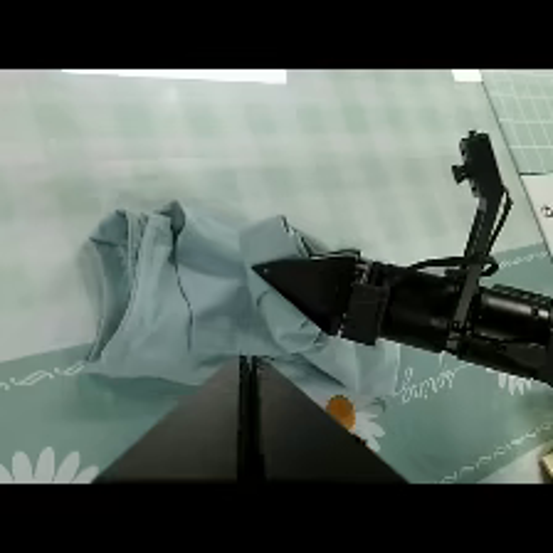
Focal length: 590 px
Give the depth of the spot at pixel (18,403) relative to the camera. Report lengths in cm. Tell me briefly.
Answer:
The spot at pixel (18,403) sits 45.5 cm from the camera.
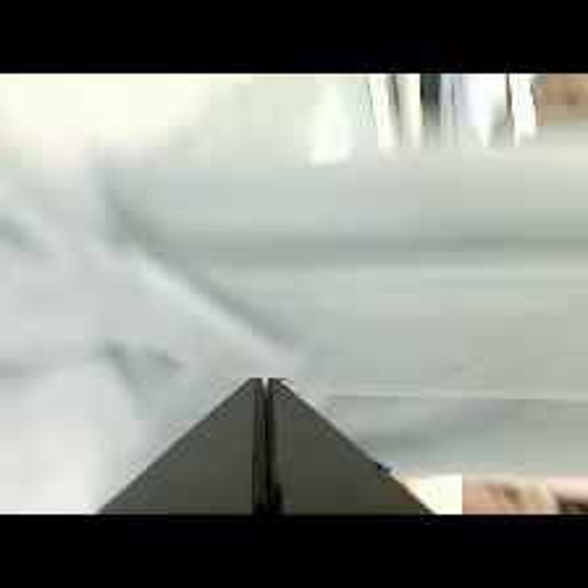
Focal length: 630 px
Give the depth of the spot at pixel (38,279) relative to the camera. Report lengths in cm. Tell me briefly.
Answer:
The spot at pixel (38,279) sits 28.6 cm from the camera.
